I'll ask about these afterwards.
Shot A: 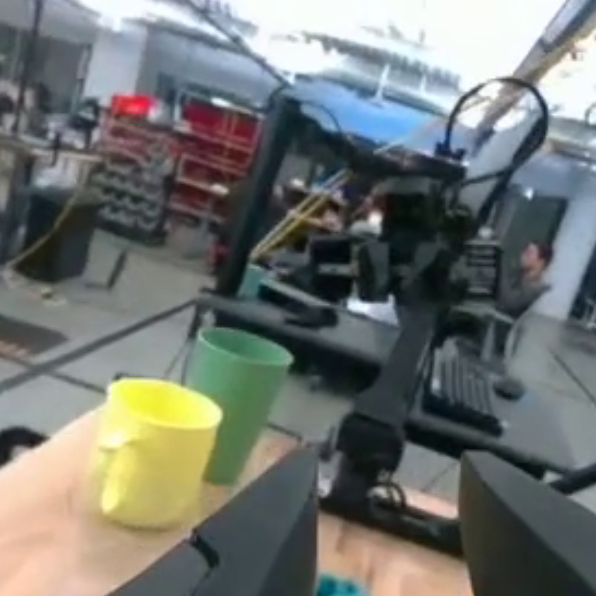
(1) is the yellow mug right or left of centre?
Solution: left
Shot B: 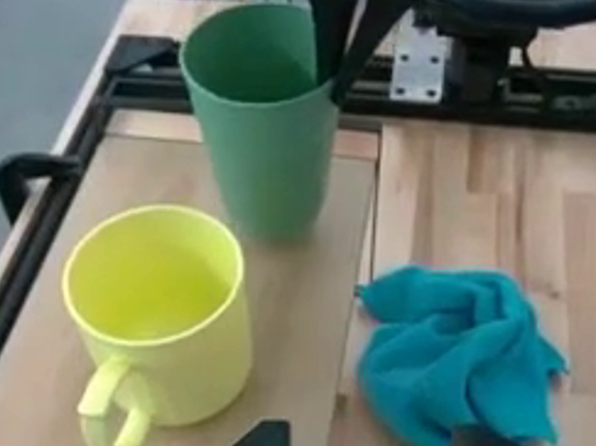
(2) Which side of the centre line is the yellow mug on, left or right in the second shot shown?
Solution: left
